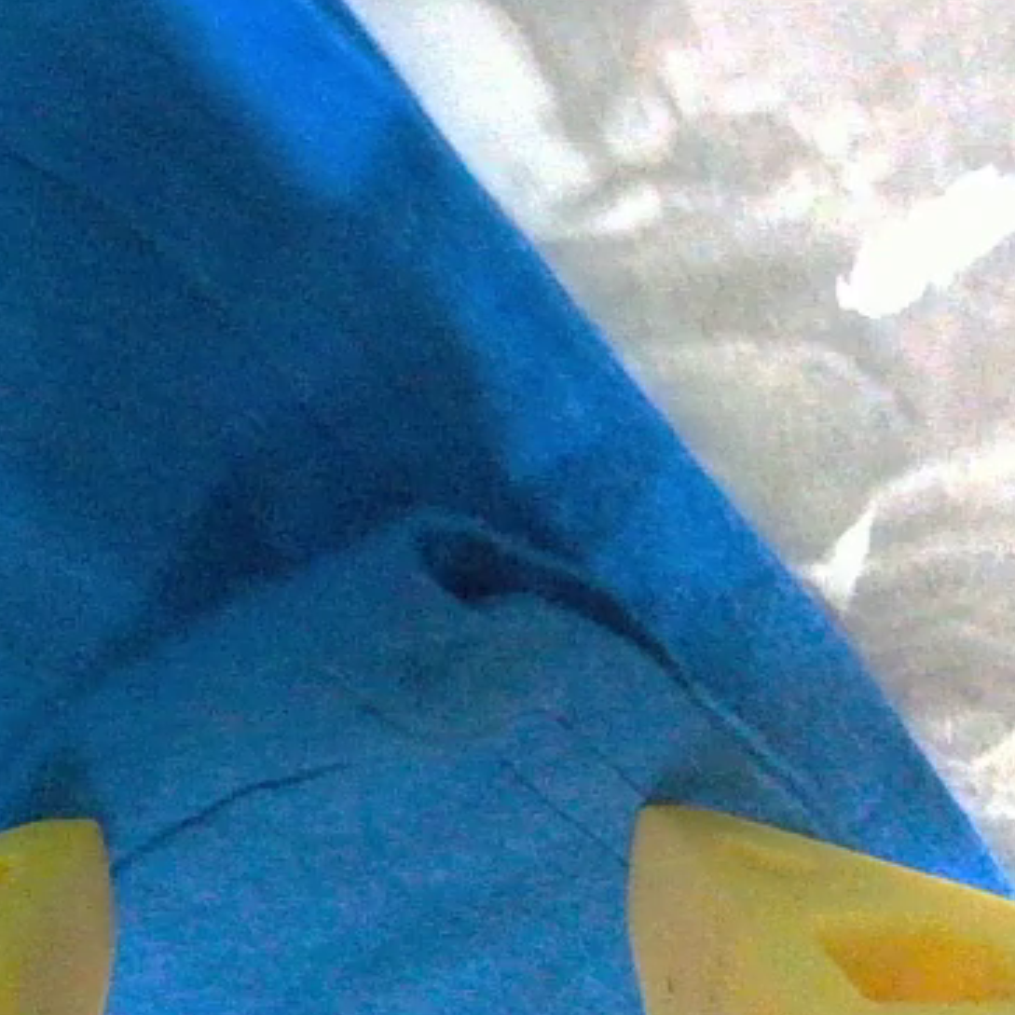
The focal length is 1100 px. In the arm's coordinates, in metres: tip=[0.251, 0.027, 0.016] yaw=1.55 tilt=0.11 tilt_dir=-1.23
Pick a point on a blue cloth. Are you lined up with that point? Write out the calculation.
Blue cloth: at (23, 398)
Spot straight below the gripper: (371, 864)
Error right in the image ≈ -0.024 m
Error up in the image ≈ 0.044 m
Image right, in the arm's axes = (cos(yaw), sin(yaw)) = (cos(1.55), sin(1.55)) = (0.021, 1.000)
Image up, in the arm's axes = (-sin(yaw), cos(yaw)) = (-1.000, 0.021)
Move = error right × image right + error up × image up = -0.024 × (0.021, 1.000) + 0.044 × (-1.000, 0.021) = (-0.045, -0.023) m
Goal = tip + move = (0.251, 0.027) + (-0.045, -0.023) = (0.206, 0.004) m
Distance to move = √((-0.045)² + (-0.023)²) = 0.051 m
Lined up (within 0.02 m)? 0.051 ≥ 0.02, so no
